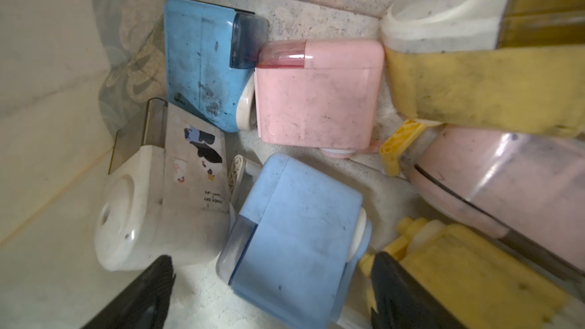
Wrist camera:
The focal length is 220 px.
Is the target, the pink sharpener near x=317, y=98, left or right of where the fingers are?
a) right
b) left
a
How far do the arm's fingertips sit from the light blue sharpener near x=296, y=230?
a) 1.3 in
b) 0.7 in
a
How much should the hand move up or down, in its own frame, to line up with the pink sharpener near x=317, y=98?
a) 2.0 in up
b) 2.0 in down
a
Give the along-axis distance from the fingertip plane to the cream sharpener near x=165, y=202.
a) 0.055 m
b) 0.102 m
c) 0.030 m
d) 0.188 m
c
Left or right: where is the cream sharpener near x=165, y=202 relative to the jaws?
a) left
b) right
a
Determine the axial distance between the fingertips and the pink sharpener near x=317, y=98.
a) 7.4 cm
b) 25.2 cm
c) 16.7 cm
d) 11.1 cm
a
